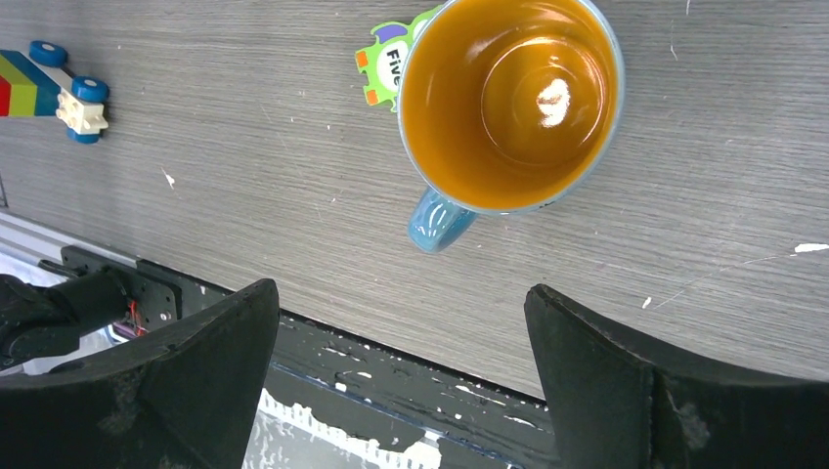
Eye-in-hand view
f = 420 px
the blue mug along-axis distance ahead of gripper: 14.7 centimetres
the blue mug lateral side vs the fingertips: Right
